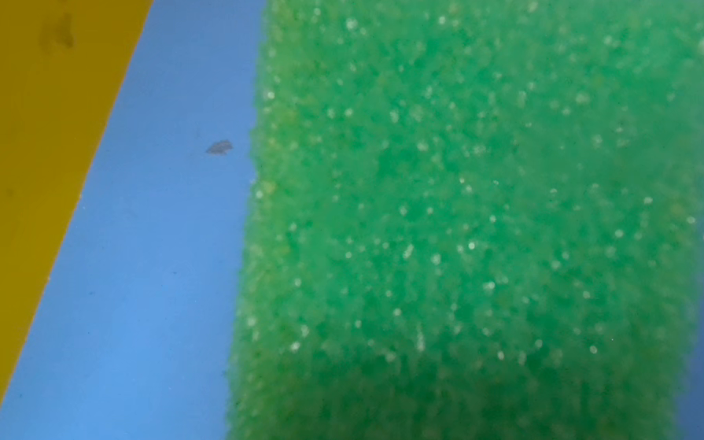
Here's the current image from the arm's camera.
[request] Work out how far the bright green sponge seen at (469,251) is from the camera's viewpoint.
[reply] 69 mm
[request] Which object lies further away from the lens, pixel (631,35) or pixel (35,353)?
[reply] pixel (35,353)
[request] I want to know how far pixel (6,381) is from the camera.
[reply] 135 mm
